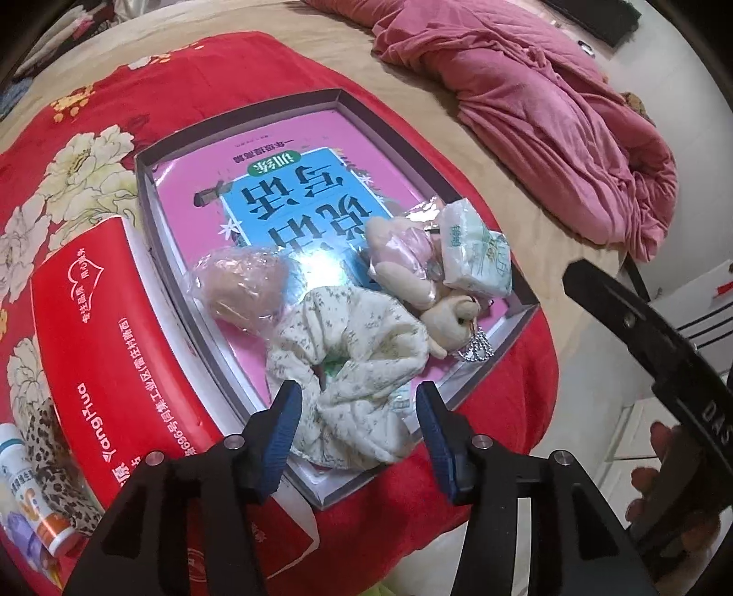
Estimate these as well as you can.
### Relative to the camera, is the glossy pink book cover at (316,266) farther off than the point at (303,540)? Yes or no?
Yes

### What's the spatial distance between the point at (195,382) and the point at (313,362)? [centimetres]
6 centimeters

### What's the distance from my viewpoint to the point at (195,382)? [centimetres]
9 centimeters

